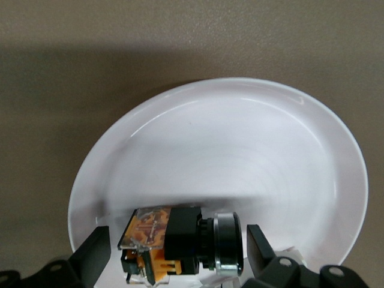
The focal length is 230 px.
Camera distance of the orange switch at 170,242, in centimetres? Close to 12.6 centimetres.
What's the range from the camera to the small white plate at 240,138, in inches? The small white plate at 240,138 sits about 5.5 inches away.
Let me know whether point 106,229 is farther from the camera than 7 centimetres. yes
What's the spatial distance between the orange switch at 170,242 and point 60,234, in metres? Approximately 0.084 metres.
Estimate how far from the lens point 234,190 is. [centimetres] 15.5 centimetres.
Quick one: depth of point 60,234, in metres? The depth is 0.156 metres.
